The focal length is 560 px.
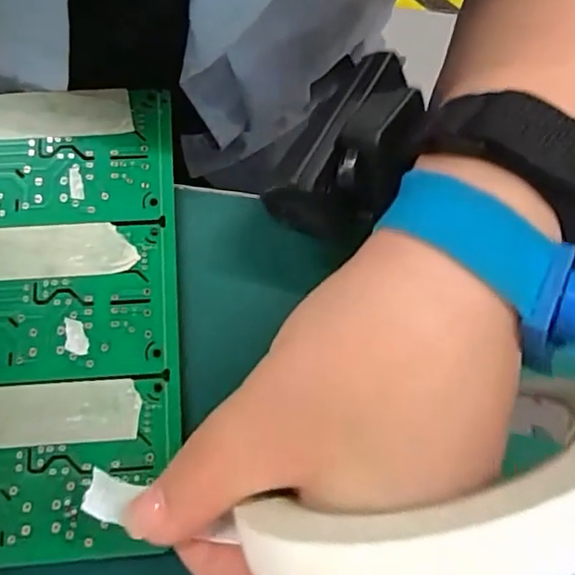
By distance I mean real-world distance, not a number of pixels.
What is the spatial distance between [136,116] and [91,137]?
0.81 inches

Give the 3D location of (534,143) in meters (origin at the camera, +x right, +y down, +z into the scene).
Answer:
(0.062, -0.038, 0.144)

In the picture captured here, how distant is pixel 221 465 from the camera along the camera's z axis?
0.509ft

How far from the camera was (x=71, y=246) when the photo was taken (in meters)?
0.213

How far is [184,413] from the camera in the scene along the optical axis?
8.62 inches

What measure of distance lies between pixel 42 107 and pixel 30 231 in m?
0.052

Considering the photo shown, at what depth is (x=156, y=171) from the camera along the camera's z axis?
22.0 centimetres

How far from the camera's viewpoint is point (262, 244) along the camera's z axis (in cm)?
22.4

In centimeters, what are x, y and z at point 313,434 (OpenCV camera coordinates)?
(0.5, 3.1, 13.8)

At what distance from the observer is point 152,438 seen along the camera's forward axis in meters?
0.216

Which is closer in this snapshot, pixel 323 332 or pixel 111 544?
pixel 323 332

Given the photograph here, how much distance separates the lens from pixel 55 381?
211 millimetres

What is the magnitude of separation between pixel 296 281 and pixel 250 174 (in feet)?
0.574

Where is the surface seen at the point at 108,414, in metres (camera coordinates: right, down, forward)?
(-0.067, 0.044, 0.213)

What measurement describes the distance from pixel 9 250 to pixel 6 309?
0.88 inches

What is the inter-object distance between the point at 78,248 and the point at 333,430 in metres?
0.129

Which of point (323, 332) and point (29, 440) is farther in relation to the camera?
point (29, 440)

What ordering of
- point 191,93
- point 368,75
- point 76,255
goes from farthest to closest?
point 191,93 → point 76,255 → point 368,75

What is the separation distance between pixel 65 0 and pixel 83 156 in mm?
68

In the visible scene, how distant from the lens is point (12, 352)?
20.9 cm

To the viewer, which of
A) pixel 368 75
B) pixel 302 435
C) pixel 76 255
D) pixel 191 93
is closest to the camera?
pixel 302 435

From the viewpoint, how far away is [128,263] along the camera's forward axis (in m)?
0.216

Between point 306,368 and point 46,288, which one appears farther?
point 46,288
